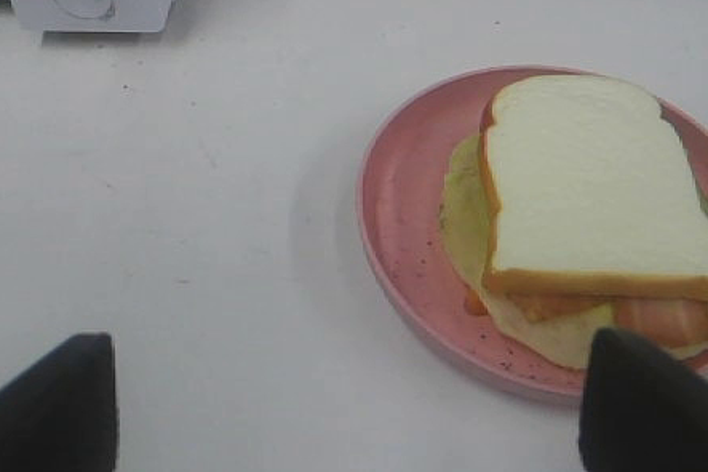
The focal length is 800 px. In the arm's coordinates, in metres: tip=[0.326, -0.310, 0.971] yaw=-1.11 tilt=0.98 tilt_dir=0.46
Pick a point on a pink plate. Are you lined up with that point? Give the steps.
Pink plate: at (408, 152)
Going straight down, the gripper lands: below the image
Error right in the image ~ 0.041 m
Error up in the image ~ 0.232 m
Image right, in the arm's axes = (cos(yaw), sin(yaw)) = (cos(-1.11), sin(-1.11)) = (0.445, -0.896)
Image up, in the arm's axes = (-sin(yaw), cos(yaw)) = (0.896, 0.445)
Move = error right * image right + error up * image up = 0.041 * (0.445, -0.896) + 0.232 * (0.896, 0.445) = (0.226, 0.067) m
Goal = tip + move = (0.326, -0.310) + (0.226, 0.067) = (0.552, -0.243) m
Length of the move = sqrt(0.226**2 + 0.067**2) = 0.236 m
Lined up (within 0.02 m)? 0.236 >= 0.02, so no
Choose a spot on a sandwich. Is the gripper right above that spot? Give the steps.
Sandwich: at (579, 228)
Going straight down, the gripper lands: below the image
Error right in the image ~ 0.114 m
Error up in the image ~ 0.155 m
Image right, in the arm's axes = (cos(yaw), sin(yaw)) = (cos(-1.11), sin(-1.11)) = (0.445, -0.896)
Image up, in the arm's axes = (-sin(yaw), cos(yaw)) = (0.896, 0.445)
Move = error right * image right + error up * image up = 0.114 * (0.445, -0.896) + 0.155 * (0.896, 0.445) = (0.190, -0.033) m
Goal = tip + move = (0.326, -0.310) + (0.190, -0.033) = (0.516, -0.343) m
Length of the move = sqrt(0.190**2 + (-0.033)**2) = 0.193 m
Lined up (within 0.02 m)? 0.193 >= 0.02, so no
